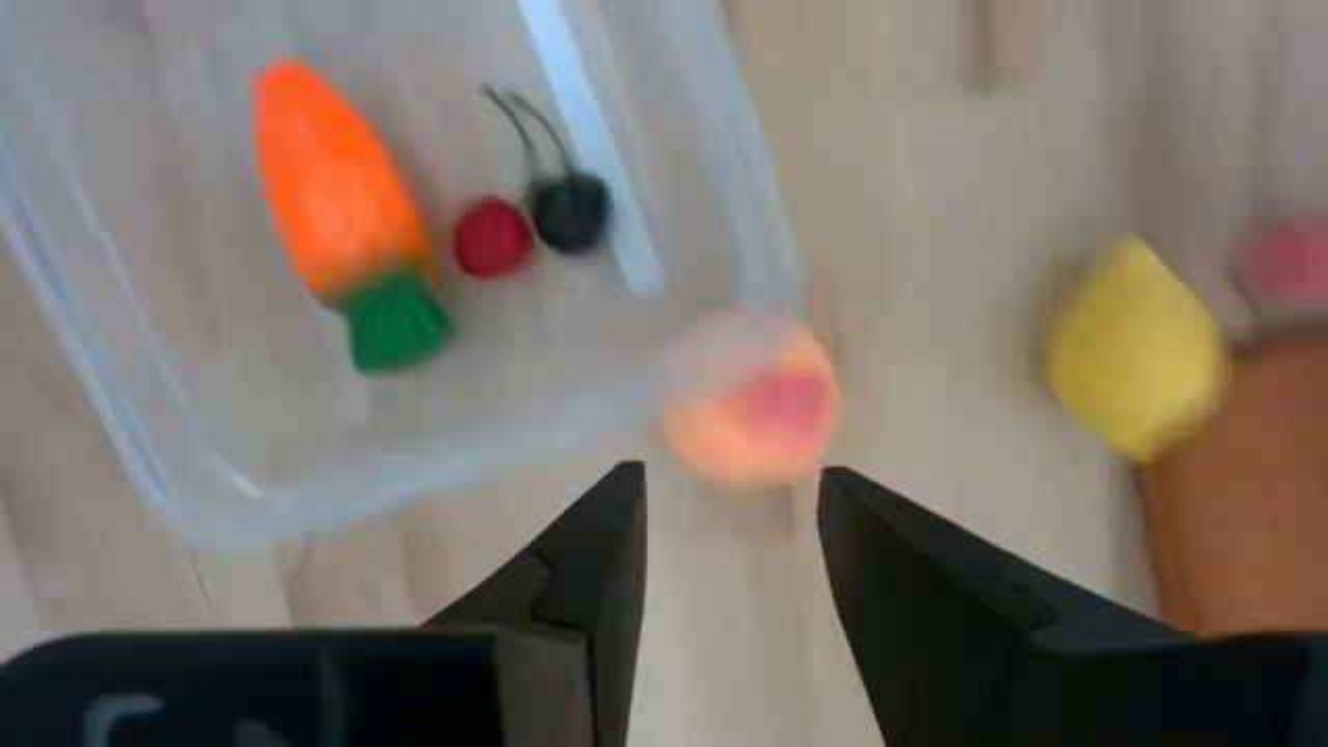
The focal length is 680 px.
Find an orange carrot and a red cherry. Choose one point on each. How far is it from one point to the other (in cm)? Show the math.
Orange carrot: at (347, 216), depth ≈ 18.0 cm
Red cherry: at (490, 237), depth ≈ 19.6 cm
Offset in the image plane ≈ 3.5 cm
Depth offset = 19.6 - 18.0 = 1.6 cm
Total distance = sqrt(offset in the image plane^2 + depth offset^2) = sqrt(3.5^2 + 1.6^2) = 3.8 cm
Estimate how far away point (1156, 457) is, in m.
0.223
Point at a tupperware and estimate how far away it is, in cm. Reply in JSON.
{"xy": [274, 445], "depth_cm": 23.4}
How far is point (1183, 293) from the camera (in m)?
0.191
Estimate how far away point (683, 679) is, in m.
0.248
